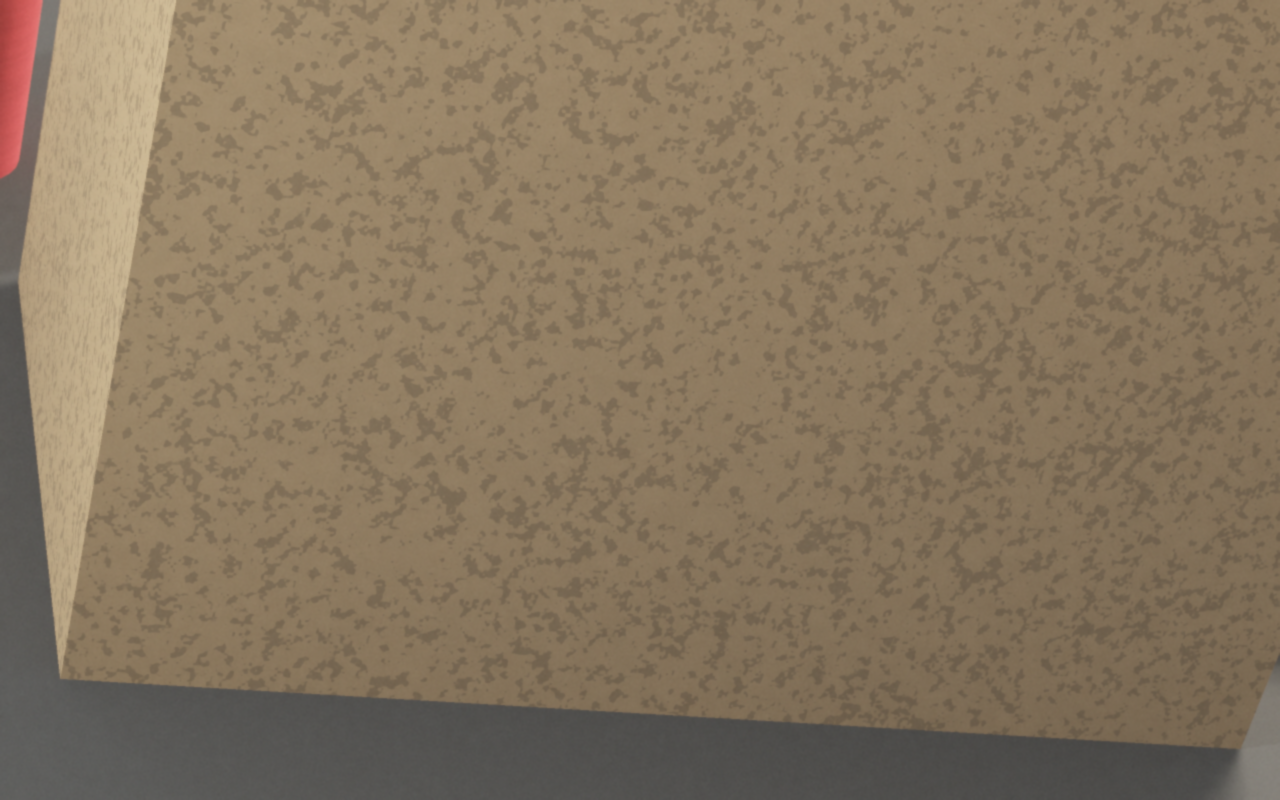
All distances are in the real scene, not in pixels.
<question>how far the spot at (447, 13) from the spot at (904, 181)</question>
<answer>Roughly 11.0 cm</answer>
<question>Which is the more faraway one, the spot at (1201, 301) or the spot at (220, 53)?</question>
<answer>The spot at (1201, 301)</answer>
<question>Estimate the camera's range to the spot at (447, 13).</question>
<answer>Roughly 53.2 cm</answer>
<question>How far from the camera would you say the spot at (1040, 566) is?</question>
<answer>Roughly 63.7 cm</answer>
